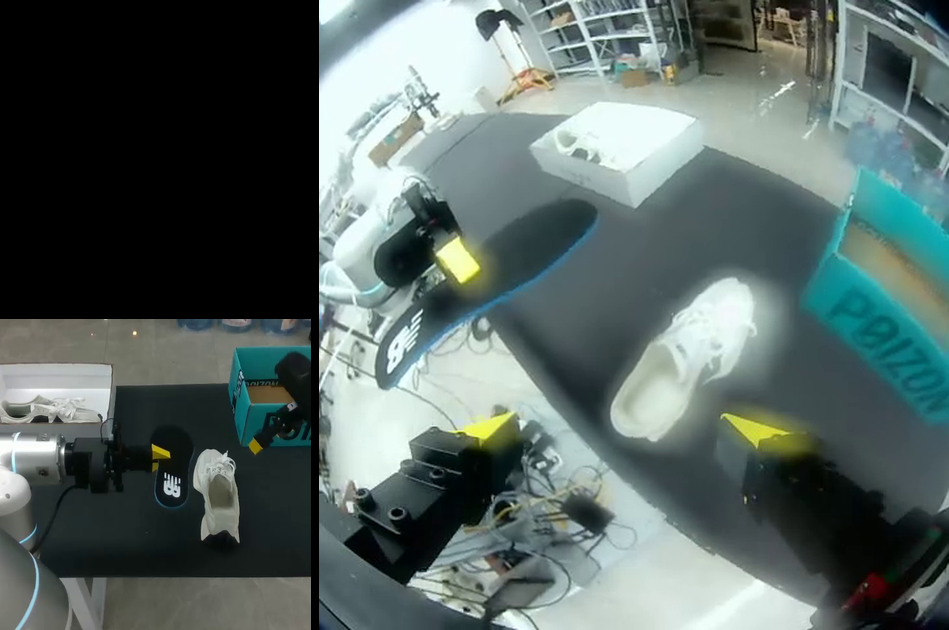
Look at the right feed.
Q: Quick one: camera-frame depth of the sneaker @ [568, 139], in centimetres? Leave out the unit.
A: 62.8
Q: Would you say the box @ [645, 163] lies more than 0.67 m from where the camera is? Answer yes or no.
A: No
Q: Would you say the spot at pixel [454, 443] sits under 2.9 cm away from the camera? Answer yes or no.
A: No
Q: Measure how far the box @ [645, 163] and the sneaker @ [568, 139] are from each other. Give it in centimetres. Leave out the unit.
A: 28.1
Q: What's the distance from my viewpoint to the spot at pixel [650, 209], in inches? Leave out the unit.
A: 22.4
